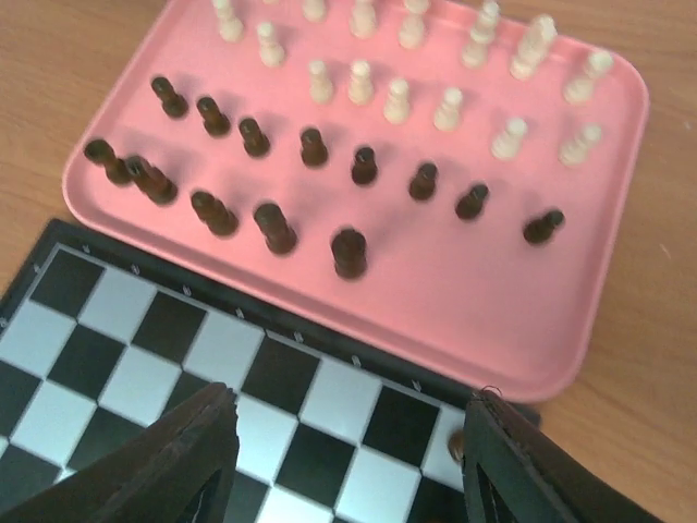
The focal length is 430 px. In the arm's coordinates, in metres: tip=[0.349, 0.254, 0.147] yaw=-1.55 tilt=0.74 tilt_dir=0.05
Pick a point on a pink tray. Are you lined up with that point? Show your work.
Pink tray: at (482, 307)
Going straight down, the gripper lands at: (360, 398)
Offset right in the image ≈ 0.067 m
Offset up in the image ≈ 0.049 m
Image right, in the arm's axes = (cos(yaw), sin(yaw)) = (cos(-1.55), sin(-1.55)) = (0.021, -1.000)
Image up, in the arm's axes = (-sin(yaw), cos(yaw)) = (1.000, 0.021)
Move = offset right × image right + offset up × image up = 0.067 × (0.021, -1.000) + 0.049 × (1.000, 0.021) = (0.050, -0.066) m
Target = tip + move = (0.349, 0.254) + (0.050, -0.066) = (0.399, 0.188) m
Distance to move = √(0.050² + (-0.066)²) = 0.083 m
Lined up (within 0.02 m)? 0.083 ≥ 0.02, so no
